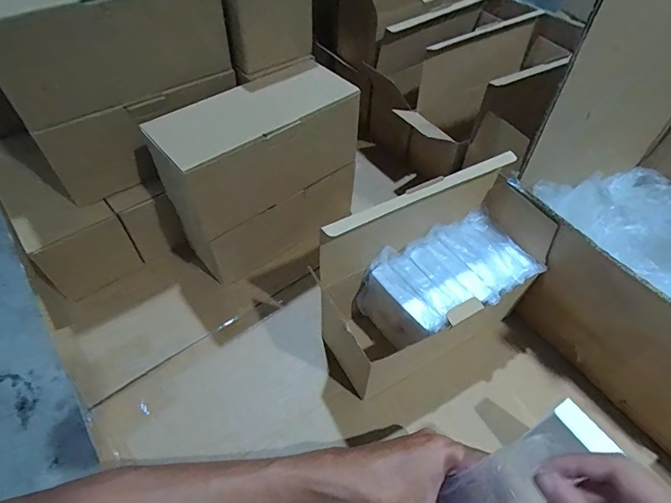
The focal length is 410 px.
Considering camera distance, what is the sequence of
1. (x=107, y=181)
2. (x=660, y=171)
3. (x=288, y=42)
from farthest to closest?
(x=660, y=171) > (x=288, y=42) > (x=107, y=181)

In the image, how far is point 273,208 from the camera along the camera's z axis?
47.2cm

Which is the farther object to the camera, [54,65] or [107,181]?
[107,181]

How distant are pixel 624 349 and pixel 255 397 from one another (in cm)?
36.3

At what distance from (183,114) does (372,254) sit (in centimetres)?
23.9

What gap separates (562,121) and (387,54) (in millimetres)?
307

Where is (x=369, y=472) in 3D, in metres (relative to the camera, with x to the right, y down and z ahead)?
(0.028, 0.178, 0.329)

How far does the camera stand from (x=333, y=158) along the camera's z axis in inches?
19.02

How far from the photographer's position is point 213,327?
1.554 feet

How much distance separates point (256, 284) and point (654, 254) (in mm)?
446

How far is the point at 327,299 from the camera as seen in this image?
422 mm

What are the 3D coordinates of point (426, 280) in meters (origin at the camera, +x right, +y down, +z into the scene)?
(0.093, 0.029, 0.417)

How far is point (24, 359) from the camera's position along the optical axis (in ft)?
3.90

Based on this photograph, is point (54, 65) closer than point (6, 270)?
Yes

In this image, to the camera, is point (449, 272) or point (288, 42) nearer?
point (449, 272)

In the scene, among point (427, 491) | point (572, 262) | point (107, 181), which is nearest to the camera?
point (427, 491)

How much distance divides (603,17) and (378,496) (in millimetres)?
397

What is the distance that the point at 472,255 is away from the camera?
0.43 metres

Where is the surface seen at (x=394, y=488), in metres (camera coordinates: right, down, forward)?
(0.047, 0.188, 0.324)

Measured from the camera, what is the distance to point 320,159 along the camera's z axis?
1.537 ft

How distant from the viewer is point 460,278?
1.373 ft

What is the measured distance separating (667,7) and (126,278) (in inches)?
23.91

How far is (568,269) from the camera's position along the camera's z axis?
404 millimetres
